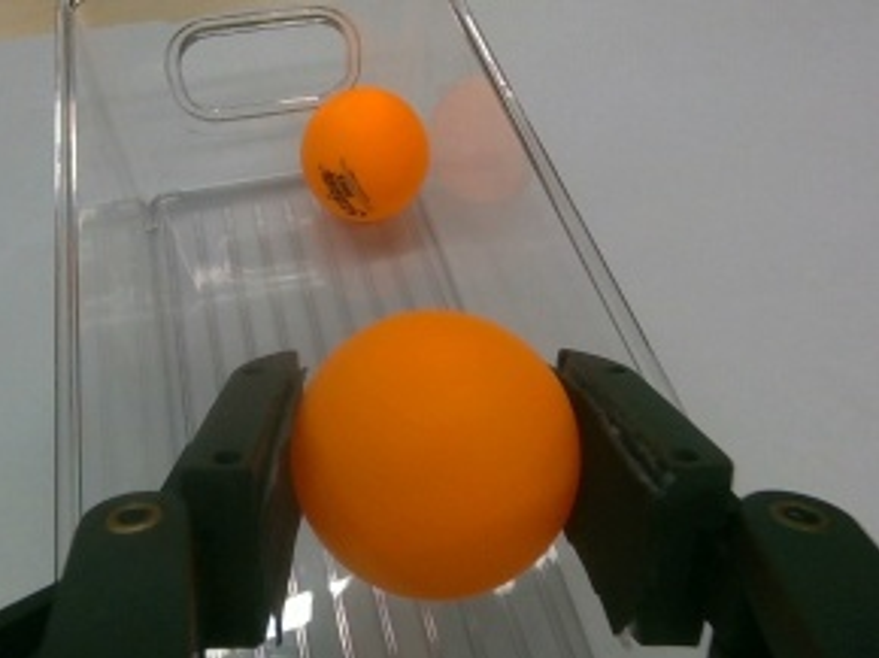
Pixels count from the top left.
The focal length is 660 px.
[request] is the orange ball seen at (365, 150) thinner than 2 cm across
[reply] nope
